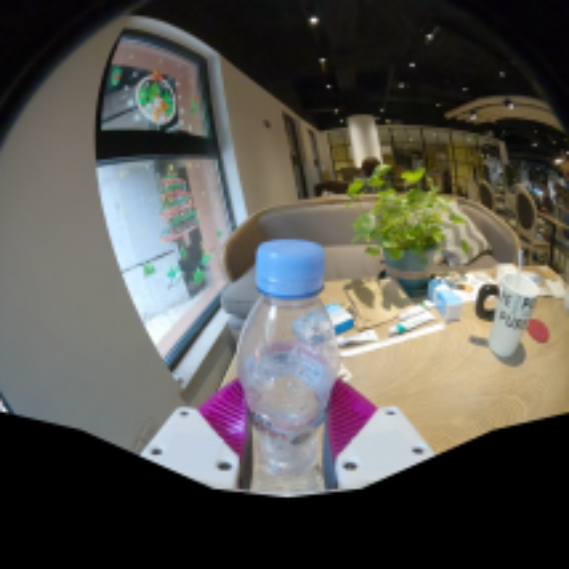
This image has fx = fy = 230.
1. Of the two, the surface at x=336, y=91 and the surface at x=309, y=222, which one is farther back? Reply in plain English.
That would be the surface at x=336, y=91.
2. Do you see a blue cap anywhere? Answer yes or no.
Yes.
